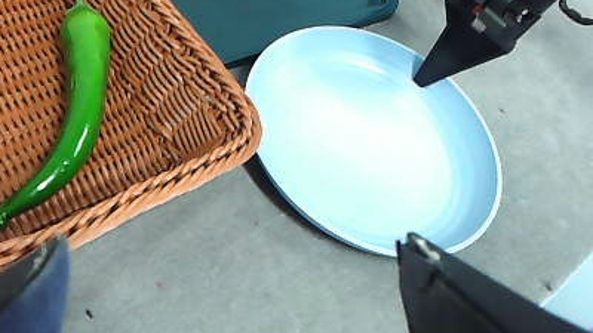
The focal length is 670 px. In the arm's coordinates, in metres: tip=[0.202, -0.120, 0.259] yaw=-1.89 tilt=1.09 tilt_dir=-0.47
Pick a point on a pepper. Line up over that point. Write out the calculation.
Pepper: pixel (70, 114)
Going straight down, the gripper lands: below the picture
Offset right in the picture ≈ -0.046 m
Offset up in the picture ≈ 0.206 m
Picture right, in the arm's axes = (cos(yaw), sin(yaw)) = (cos(-1.89), sin(-1.89)) = (-0.314, -0.949)
Picture up, in the arm's axes = (-sin(yaw), cos(yaw)) = (0.949, -0.314)
Move = offset right × picture right + offset up × picture up = -0.046 × (-0.314, -0.949) + 0.206 × (0.949, -0.314) = (0.210, -0.021) m
Target = tip + move = (0.202, -0.120) + (0.210, -0.021) = (0.412, -0.141) m
Distance to move = √(0.210² + (-0.021)²) = 0.211 m
Lined up before moving (within 0.02 m)? 0.211 ≥ 0.02, so no
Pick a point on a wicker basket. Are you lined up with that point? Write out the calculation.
Wicker basket: pixel (183, 83)
Going straight down, the gripper lands: below the picture
Offset right in the picture ≈ 0.019 m
Offset up in the picture ≈ 0.241 m
Picture right, in the arm's axes = (cos(yaw), sin(yaw)) = (cos(-1.89), sin(-1.89)) = (-0.314, -0.949)
Picture up, in the arm's axes = (-sin(yaw), cos(yaw)) = (0.949, -0.314)
Move = offset right × picture right + offset up × picture up = 0.019 × (-0.314, -0.949) + 0.241 × (0.949, -0.314) = (0.223, -0.094) m
Target = tip + move = (0.202, -0.120) + (0.223, -0.094) = (0.425, -0.214) m
Distance to move = √(0.223² + (-0.094)²) = 0.242 m
Lined up (within 0.02 m)? 0.242 ≥ 0.02, so no
